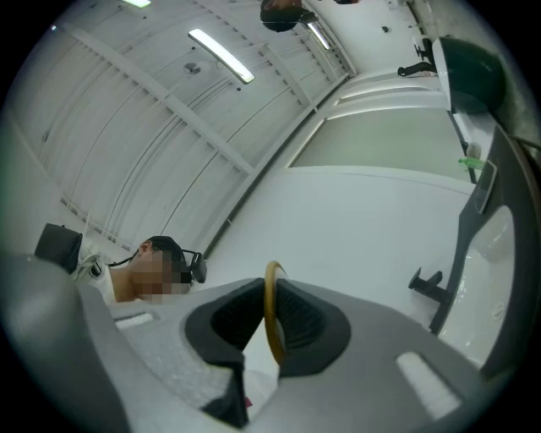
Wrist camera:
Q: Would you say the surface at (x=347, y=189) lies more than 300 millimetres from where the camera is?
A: Yes.
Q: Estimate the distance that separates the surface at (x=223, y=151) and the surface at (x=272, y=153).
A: Around 69.5 centimetres.
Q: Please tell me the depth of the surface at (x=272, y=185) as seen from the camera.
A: I'd estimate 148.6 centimetres.
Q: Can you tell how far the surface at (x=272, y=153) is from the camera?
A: Looks like 175.2 centimetres.
